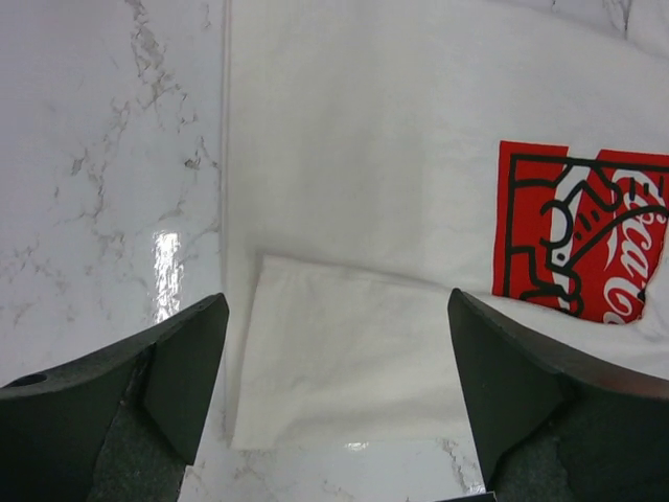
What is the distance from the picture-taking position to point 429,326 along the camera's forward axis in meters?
0.338

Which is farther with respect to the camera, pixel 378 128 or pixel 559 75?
pixel 559 75

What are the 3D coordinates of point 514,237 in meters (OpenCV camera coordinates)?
(0.150, -0.013, 0.352)

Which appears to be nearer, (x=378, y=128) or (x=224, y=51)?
(x=224, y=51)

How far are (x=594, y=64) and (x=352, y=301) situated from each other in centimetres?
30.3

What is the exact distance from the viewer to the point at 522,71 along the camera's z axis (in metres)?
0.345

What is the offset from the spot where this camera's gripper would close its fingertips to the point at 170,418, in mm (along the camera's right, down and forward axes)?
(-40, 22, -49)

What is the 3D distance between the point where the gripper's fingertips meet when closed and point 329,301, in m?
0.168

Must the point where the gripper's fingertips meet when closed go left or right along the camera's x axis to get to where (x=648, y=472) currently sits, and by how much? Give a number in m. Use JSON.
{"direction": "right", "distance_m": 0.045}

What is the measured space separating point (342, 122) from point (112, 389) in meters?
0.269

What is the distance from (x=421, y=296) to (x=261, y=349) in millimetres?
133

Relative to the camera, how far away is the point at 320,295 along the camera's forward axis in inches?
12.36

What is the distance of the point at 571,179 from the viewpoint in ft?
1.192

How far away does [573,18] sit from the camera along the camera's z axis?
1.164 feet

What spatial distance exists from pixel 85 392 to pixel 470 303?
0.339 feet

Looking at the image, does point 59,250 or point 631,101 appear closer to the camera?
point 59,250

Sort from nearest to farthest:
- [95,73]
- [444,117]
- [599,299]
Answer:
[95,73] < [444,117] < [599,299]

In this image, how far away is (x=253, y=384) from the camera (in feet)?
1.006

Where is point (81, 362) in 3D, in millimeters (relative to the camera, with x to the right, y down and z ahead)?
(-55, 23, 87)

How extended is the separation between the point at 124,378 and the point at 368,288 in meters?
0.251

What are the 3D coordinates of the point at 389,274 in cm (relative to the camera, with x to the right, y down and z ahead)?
(3.9, 1.7, 32.6)

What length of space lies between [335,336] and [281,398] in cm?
6.2

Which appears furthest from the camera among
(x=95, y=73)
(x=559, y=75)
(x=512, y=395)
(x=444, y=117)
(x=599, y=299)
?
(x=599, y=299)

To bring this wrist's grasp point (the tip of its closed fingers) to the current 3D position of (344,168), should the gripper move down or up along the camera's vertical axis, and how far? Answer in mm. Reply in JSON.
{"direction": "up", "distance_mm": 82}

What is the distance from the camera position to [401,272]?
32.9cm

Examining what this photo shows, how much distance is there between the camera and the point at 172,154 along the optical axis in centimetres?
28.3

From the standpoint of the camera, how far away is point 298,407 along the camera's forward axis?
31.6cm
